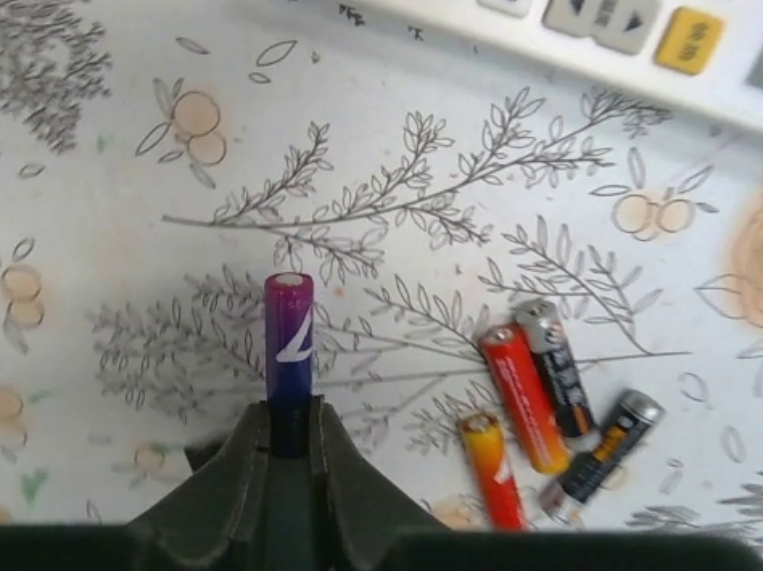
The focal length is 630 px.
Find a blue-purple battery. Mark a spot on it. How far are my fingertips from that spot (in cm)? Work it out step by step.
Where the fingertips would meet: at (292, 419), depth ≈ 14.9 cm
Blue-purple battery: at (288, 290), depth ≈ 12.9 cm
Ahead = object depth − fingertip depth = 12.9 − 14.9 = -2.0 cm
Right of the fingertips ≈ -0.1 cm
Down from the fingertips ≈ -2.9 cm
Distance = √(ahead² + right² + down²) = √((-2.0)² + (-0.1)² + (-2.9)²) = 3.5 cm
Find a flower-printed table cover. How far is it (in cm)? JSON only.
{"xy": [60, 153], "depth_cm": 14.4}
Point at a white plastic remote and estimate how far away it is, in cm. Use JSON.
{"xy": [692, 26], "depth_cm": 11.5}
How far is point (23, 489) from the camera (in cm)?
18.2
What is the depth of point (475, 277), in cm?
15.7
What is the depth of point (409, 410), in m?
0.172
